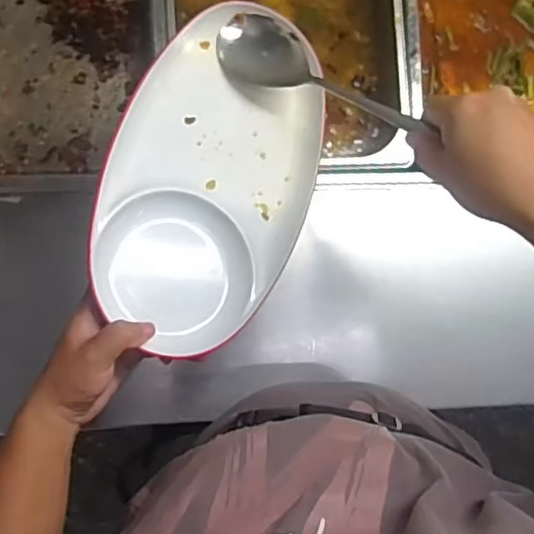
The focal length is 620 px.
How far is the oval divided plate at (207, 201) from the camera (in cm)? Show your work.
Edges: (273, 11), (146, 355)
Actual size ≈ 32.6 cm
Size in the image = √((273 − 146)² + (355 − 11)²) = 367 px
Depth = focal length × actual size ÷ size in the image = 620 × 32.6 ÷ 367 = 55.1 cm
